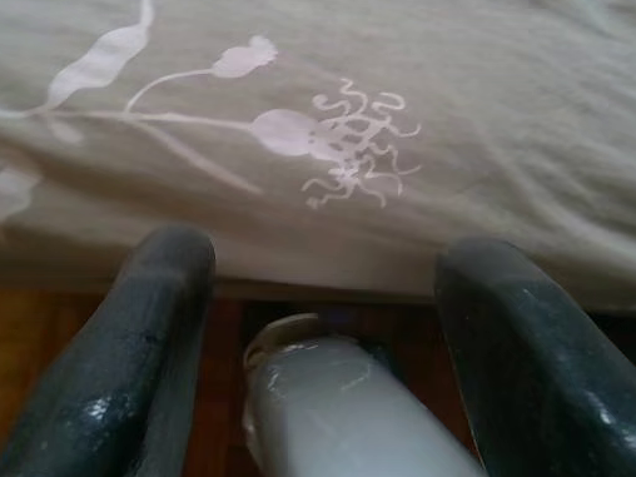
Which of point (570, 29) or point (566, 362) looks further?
point (570, 29)

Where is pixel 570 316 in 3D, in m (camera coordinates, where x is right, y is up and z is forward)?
(0.034, -0.010, 0.070)

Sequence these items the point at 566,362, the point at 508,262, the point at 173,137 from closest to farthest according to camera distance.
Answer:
the point at 566,362 < the point at 508,262 < the point at 173,137

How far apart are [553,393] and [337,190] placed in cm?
18.1

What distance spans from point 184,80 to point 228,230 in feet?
0.236

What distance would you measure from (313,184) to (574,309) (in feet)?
0.563

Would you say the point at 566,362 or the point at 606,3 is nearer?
the point at 566,362

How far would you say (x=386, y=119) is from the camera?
23.8 cm

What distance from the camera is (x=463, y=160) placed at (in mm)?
243

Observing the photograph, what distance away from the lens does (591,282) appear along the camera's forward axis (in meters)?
0.269

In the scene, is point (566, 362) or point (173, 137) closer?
point (566, 362)

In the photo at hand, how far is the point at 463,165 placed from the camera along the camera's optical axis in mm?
243

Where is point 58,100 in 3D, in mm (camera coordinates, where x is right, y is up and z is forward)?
(-117, 62, 222)

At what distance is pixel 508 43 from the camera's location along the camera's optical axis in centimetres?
24.8

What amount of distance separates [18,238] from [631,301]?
0.320m

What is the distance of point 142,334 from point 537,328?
51 mm

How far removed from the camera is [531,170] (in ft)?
0.811

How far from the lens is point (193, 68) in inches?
8.98

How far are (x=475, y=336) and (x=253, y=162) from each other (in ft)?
0.539

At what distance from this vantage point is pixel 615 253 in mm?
263

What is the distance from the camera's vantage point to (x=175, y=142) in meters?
0.227

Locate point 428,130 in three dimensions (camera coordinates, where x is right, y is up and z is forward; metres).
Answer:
(0.052, 0.051, 0.241)

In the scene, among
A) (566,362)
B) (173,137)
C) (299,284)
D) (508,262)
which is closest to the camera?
(566,362)
